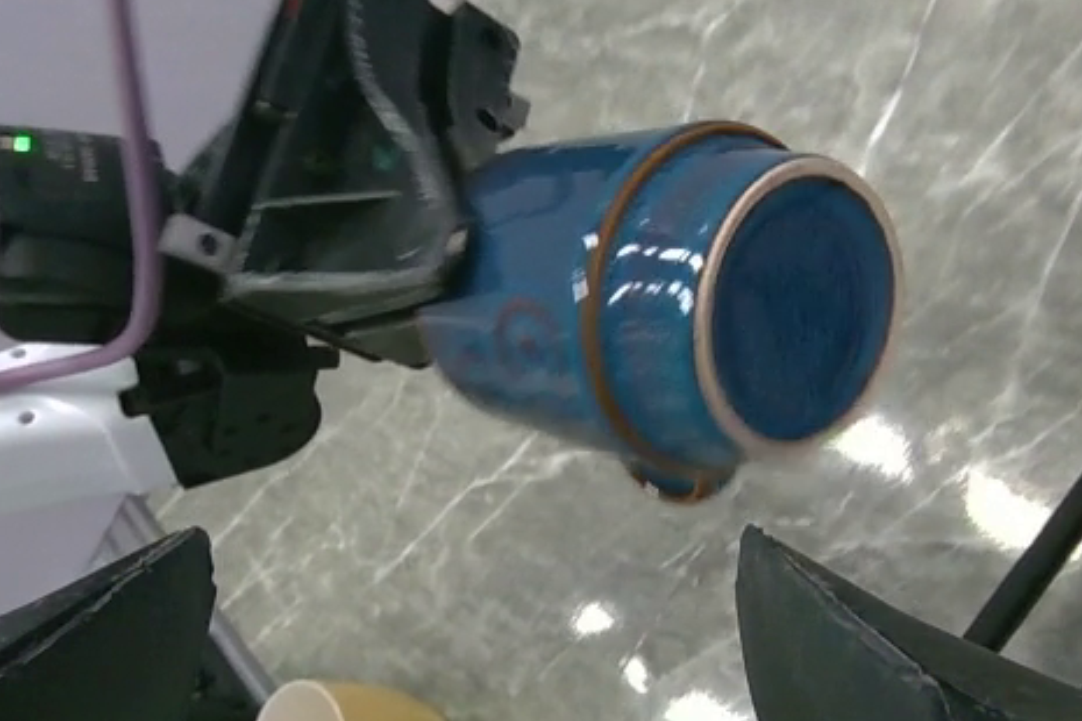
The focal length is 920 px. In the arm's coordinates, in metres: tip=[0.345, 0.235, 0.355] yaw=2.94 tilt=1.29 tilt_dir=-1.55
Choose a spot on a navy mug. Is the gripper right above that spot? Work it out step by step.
Navy mug: at (673, 301)
Going straight down, the gripper lands at: (968, 681)
Gap right in the image ≈ 0.038 m (measured parallel to the ground, though from here the point appears left of the landing spot)
Gap up in the image ≈ 0.034 m
Image right, in the arm's axes = (cos(yaw), sin(yaw)) = (cos(2.94), sin(2.94)) = (-0.980, 0.200)
Image up, in the arm's axes = (-sin(yaw), cos(yaw)) = (-0.200, -0.980)
Move = gap right × image right + gap up × image up = 0.038 × (-0.980, 0.200) + 0.034 × (-0.200, -0.980) = (-0.044, -0.026) m
New position = tip + move = (0.345, 0.235) + (-0.044, -0.026) = (0.301, 0.209) m
Length of the move = √((-0.044)² + (-0.026)²) = 0.051 m
Lined up (within 0.02 m)? 0.051 ≥ 0.02, so no
